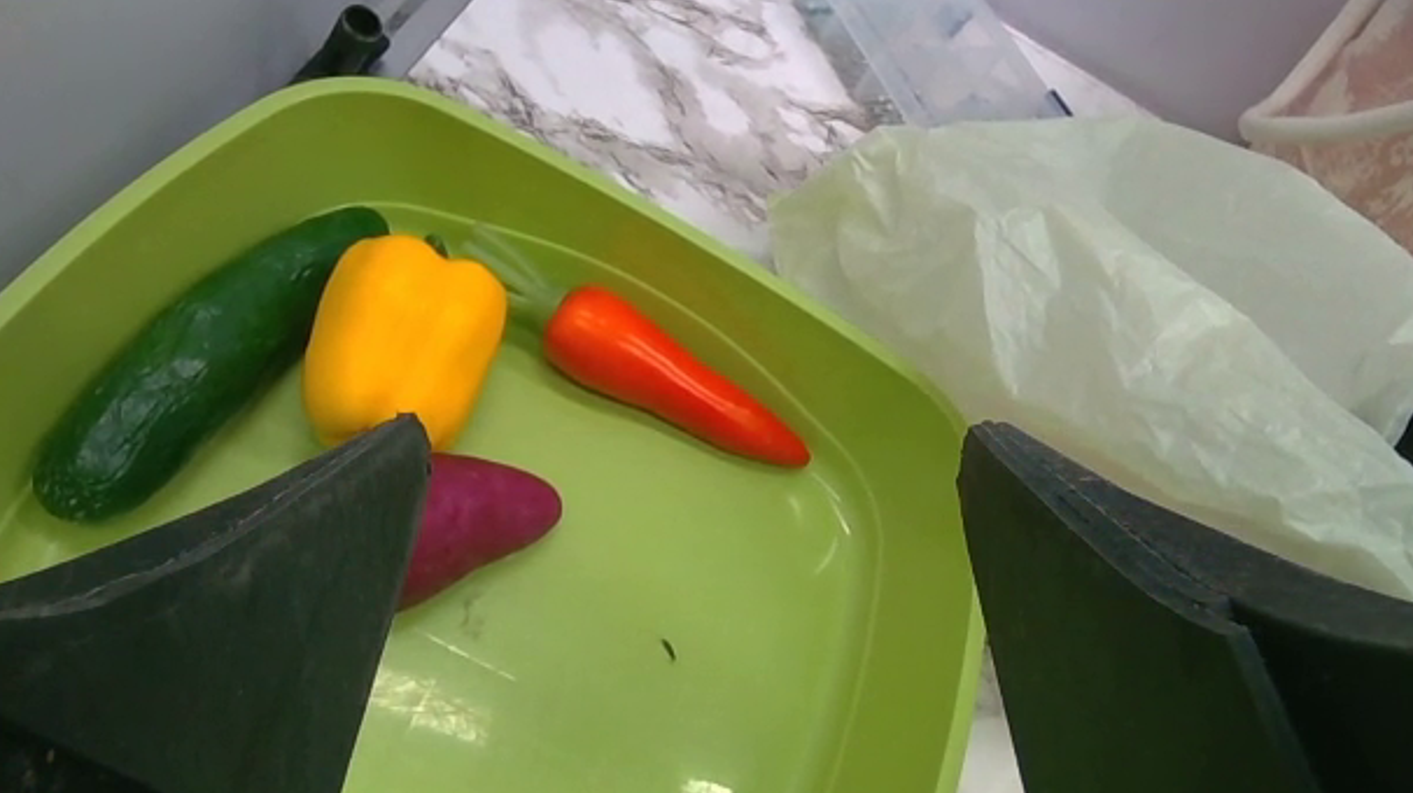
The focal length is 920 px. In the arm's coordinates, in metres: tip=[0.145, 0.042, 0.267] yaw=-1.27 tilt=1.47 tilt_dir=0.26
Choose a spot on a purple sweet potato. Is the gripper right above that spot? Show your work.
Purple sweet potato: at (488, 511)
Spot straight below the gripper: (474, 725)
Gap right in the picture ≈ -0.011 m
Gap up in the picture ≈ 0.070 m
Picture right, in the arm's axes = (cos(yaw), sin(yaw)) = (cos(-1.27), sin(-1.27)) = (0.296, -0.955)
Picture up, in the arm's axes = (-sin(yaw), cos(yaw)) = (0.955, 0.296)
Move = gap right * picture right + gap up * picture up = -0.011 * (0.296, -0.955) + 0.070 * (0.955, 0.296) = (0.064, 0.031) m
Goal = tip + move = (0.145, 0.042) + (0.064, 0.031) = (0.209, 0.073) m
Length of the move = sqrt(0.064^2 + 0.031^2) = 0.071 m
Lined up (within 0.02 m)? 0.071 >= 0.02, so no
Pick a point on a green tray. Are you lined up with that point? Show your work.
Green tray: at (539, 740)
Spot straight below the gripper: (474, 725)
Gap right in the picture ≈ 0.025 m
Gap up in the picture ≈ -0.004 m
Picture right, in the arm's axes = (cos(yaw), sin(yaw)) = (cos(-1.27), sin(-1.27)) = (0.296, -0.955)
Picture up, in the arm's axes = (-sin(yaw), cos(yaw)) = (0.955, 0.296)
Move = gap right * picture right + gap up * picture up = 0.025 * (0.296, -0.955) + (-0.004) * (0.955, 0.296) = (0.004, -0.025) m
Goal = tip + move = (0.145, 0.042) + (0.004, -0.025) = (0.149, 0.017) m
Length of the move = sqrt(0.004^2 + (-0.025)^2) = 0.025 m
Lined up (within 0.02 m)? 0.025 >= 0.02, so no
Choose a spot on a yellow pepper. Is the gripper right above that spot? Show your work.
Yellow pepper: at (411, 318)
Spot straight below the gripper: (474, 725)
Gap right in the picture ≈ -0.054 m
Gap up in the picture ≈ 0.130 m
Picture right, in the arm's axes = (cos(yaw), sin(yaw)) = (cos(-1.27), sin(-1.27)) = (0.296, -0.955)
Picture up, in the arm's axes = (-sin(yaw), cos(yaw)) = (0.955, 0.296)
Move = gap right * picture right + gap up * picture up = -0.054 * (0.296, -0.955) + 0.130 * (0.955, 0.296) = (0.108, 0.090) m
Goal = tip + move = (0.145, 0.042) + (0.108, 0.090) = (0.253, 0.132) m
Length of the move = sqrt(0.108^2 + 0.090^2) = 0.141 m
Lined up (within 0.02 m)? 0.141 >= 0.02, so no
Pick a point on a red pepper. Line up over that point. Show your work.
Red pepper: at (602, 344)
Spot straight below the gripper: (474, 725)
Gap right in the picture ≈ 0.028 m
Gap up in the picture ≈ 0.158 m
Picture right, in the arm's axes = (cos(yaw), sin(yaw)) = (cos(-1.27), sin(-1.27)) = (0.296, -0.955)
Picture up, in the arm's axes = (-sin(yaw), cos(yaw)) = (0.955, 0.296)
Move = gap right * picture right + gap up * picture up = 0.028 * (0.296, -0.955) + 0.158 * (0.955, 0.296) = (0.159, 0.020) m
Goal = tip + move = (0.145, 0.042) + (0.159, 0.020) = (0.304, 0.062) m
Length of the move = sqrt(0.159^2 + 0.020^2) = 0.160 m
Lined up to begin with (within 0.02 m)? 0.160 >= 0.02, so no
